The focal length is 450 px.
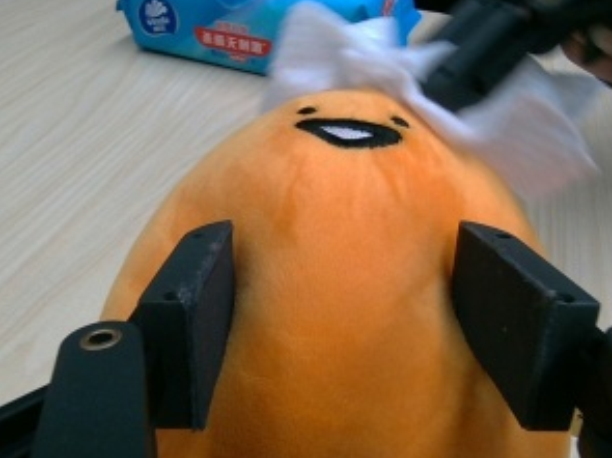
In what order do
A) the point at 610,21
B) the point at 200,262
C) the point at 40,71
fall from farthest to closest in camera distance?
the point at 40,71, the point at 610,21, the point at 200,262

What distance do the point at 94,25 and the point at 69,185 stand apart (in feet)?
0.730

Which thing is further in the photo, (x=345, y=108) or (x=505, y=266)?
(x=345, y=108)

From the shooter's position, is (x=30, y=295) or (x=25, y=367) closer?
(x=25, y=367)

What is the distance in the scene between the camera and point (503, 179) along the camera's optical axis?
13.7 centimetres

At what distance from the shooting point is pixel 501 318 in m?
0.081

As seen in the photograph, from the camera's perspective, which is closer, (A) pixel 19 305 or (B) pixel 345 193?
(B) pixel 345 193

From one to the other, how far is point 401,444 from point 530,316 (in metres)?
0.034

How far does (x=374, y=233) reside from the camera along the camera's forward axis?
0.310 feet

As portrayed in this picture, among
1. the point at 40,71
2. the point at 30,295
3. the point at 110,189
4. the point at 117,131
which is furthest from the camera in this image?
the point at 40,71

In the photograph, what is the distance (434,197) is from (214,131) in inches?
8.26

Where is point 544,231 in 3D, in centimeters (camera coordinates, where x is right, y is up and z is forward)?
(12.3, -0.1, 23.1)

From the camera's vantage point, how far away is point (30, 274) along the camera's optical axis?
0.203 m

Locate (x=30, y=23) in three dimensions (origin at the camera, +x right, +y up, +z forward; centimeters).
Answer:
(-24.4, 18.2, 39.4)

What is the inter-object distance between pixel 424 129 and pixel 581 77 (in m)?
0.067

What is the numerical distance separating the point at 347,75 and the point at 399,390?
0.338 feet

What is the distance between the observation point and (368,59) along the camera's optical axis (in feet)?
0.459

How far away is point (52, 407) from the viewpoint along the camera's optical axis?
0.170ft

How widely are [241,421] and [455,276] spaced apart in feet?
0.174

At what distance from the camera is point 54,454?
0.046 m

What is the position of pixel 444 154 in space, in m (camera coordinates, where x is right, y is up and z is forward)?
(0.035, 0.019, 0.114)

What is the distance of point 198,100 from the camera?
0.309 m

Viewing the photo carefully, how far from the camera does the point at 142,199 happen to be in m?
0.239
